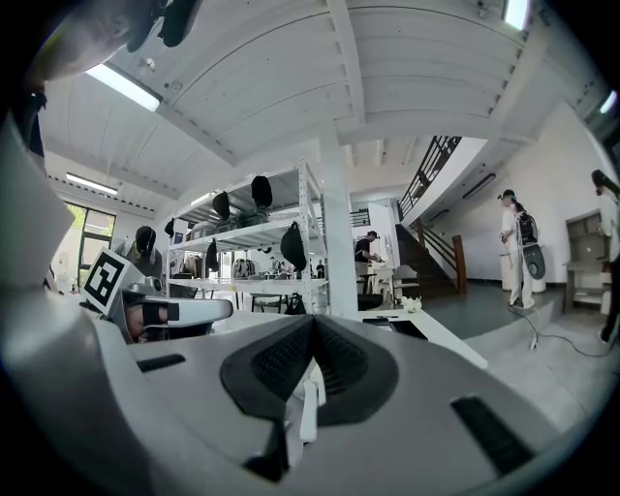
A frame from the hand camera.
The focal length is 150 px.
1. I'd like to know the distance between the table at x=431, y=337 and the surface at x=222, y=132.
Approx. 277 centimetres
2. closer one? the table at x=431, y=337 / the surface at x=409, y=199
The table at x=431, y=337
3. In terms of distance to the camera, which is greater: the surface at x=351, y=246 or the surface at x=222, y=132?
The surface at x=222, y=132
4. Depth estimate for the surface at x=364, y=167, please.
Approx. 605 centimetres
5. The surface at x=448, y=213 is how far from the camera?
Approx. 359 centimetres
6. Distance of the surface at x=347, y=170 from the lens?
Approx. 623 centimetres
